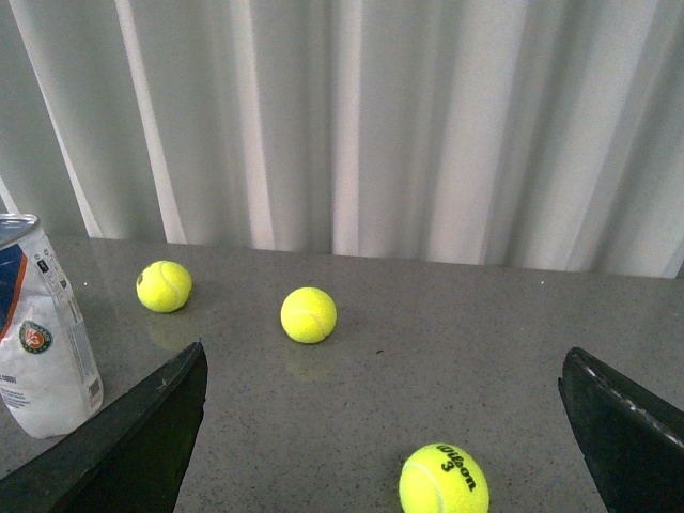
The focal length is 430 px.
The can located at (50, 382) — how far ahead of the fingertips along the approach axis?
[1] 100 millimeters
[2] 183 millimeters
2
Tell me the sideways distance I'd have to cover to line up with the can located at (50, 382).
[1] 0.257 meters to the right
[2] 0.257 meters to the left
2
